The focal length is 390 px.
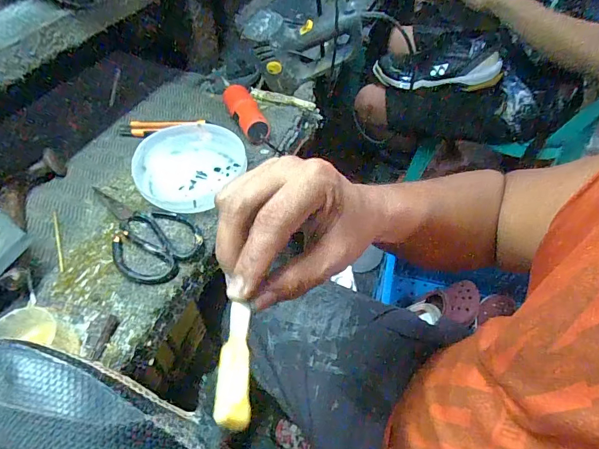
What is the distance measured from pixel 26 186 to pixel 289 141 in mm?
383

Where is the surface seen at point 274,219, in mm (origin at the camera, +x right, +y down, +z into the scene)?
(-13, -3, 213)

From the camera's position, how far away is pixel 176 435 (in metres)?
0.159

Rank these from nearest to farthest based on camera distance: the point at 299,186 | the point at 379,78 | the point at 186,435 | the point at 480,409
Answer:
the point at 186,435 < the point at 299,186 < the point at 480,409 < the point at 379,78

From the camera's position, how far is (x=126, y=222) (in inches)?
20.30

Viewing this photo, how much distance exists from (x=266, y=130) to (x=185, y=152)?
12.8cm

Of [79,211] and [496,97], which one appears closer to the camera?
[79,211]

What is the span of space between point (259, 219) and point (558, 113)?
930 mm

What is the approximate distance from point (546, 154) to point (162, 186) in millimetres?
919

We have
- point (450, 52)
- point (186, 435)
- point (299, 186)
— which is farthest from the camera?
point (450, 52)

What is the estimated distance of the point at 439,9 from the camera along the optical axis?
0.749m

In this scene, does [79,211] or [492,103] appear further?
[492,103]

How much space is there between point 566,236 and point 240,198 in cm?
25.4

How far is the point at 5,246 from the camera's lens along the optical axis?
1.425ft

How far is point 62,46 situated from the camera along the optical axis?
50.5cm

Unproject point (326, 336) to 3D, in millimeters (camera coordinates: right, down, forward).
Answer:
(37, 149, 514)

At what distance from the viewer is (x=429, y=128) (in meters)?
0.950

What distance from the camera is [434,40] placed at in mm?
823

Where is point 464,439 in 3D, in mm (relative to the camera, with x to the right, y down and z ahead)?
(129, 167, 294)

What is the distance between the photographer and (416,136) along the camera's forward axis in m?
0.975

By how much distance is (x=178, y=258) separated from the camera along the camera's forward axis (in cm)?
49.1

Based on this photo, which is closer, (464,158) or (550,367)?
(550,367)

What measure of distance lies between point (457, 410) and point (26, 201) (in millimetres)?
586
